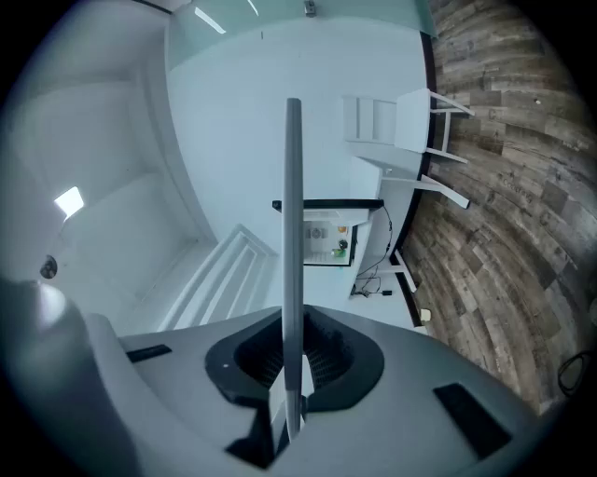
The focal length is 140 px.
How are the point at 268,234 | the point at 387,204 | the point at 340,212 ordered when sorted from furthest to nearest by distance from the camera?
1. the point at 268,234
2. the point at 387,204
3. the point at 340,212

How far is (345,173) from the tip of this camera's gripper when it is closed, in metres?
1.26

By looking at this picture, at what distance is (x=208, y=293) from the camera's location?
1082mm

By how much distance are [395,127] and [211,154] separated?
1.69 meters

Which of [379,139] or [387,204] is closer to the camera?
[379,139]

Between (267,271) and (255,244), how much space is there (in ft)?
1.30

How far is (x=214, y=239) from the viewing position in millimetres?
1851

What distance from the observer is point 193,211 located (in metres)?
1.61

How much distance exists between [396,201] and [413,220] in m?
0.32

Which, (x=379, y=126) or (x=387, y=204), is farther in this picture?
(x=387, y=204)

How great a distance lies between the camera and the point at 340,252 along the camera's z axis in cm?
111.7

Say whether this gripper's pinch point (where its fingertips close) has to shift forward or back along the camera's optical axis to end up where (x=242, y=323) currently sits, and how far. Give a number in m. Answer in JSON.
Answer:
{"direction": "back", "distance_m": 0.036}

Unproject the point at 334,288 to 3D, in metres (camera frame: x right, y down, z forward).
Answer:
(0.371, 0.534, 1.388)

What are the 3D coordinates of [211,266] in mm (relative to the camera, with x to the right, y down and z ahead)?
(-798, 274, 1151)

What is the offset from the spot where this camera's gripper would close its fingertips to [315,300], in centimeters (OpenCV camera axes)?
(17.4, 56.9, 119.5)

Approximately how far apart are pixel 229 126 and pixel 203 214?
112.6cm

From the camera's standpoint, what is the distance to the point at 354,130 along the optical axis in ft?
2.99

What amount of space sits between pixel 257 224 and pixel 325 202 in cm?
119.3

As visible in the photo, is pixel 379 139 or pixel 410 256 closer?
pixel 379 139

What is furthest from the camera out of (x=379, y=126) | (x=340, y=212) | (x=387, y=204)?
(x=387, y=204)

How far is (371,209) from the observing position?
0.55 meters

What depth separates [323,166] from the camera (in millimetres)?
1122

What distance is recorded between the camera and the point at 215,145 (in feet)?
3.66

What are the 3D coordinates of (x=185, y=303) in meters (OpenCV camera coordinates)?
(-0.843, 0.494, 0.820)

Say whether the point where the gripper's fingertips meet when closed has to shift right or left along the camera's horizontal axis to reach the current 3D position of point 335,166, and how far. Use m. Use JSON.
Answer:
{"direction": "right", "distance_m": 0.320}

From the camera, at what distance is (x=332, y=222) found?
2.907 ft

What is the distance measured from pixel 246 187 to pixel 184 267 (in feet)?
4.55
